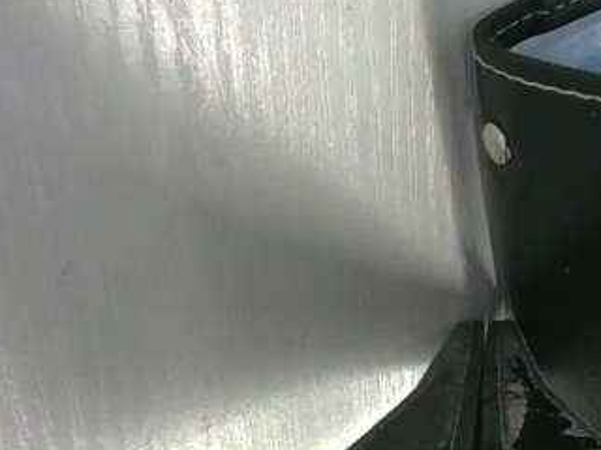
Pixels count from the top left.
Tell me the distance between the camera and the spot at pixel (245, 308). Answer in cm. Just the number.
12.2
From the camera's point of view, which is nearer: the spot at pixel (370, 357) or the spot at pixel (47, 214)?
spot at pixel (47, 214)
how far is the spot at pixel (207, 385) from the spot at pixel (47, 214) in real life
Answer in cm. Just the number.
3.6
The spot at pixel (393, 415) or the spot at pixel (429, 325), which one's closer?
spot at pixel (393, 415)
Camera-to-spot at pixel (207, 385) range (cm)? Just the number.
12.5
